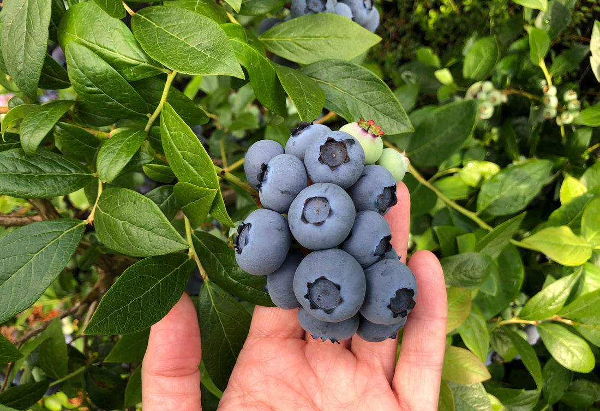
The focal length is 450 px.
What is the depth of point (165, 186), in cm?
16.6
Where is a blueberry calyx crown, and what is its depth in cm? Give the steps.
Location: (323, 295)
Edges: (306, 283), (337, 305)
Apparent span = √((337 - 306)² + (305 - 283)²) = 38 px
Actual span ≈ 1.1 cm
Distance from the camera = focal length × actual span / apparent span = 450 × 1.1 / 38 = 13.0 cm
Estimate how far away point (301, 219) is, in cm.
12.7
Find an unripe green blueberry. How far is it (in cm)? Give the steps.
Location: (366, 138)
Edges: (355, 121), (379, 156)
Apparent span = √((379 - 355)² + (156 - 121)²) = 42 px
Actual span ≈ 1.4 cm
Distance from the camera = focal length × actual span / apparent span = 450 × 1.4 / 42 = 15.0 cm
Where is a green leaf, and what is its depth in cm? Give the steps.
Location: (190, 159)
Edges: (162, 108), (231, 226)
Apparent span = √((231 - 162)² + (226 - 108)²) = 137 px
Actual span ≈ 4.1 cm
Distance from the camera = focal length × actual span / apparent span = 450 × 4.1 / 137 = 13.5 cm
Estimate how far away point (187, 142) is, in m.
0.136
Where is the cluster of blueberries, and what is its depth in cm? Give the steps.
Location: (329, 231)
Edges: (301, 123), (365, 339)
Apparent span = √((365 - 301)² + (339 - 123)²) = 225 px
Actual span ≈ 6.6 cm
Distance from the camera = focal length × actual span / apparent span = 450 × 6.6 / 225 = 13.2 cm
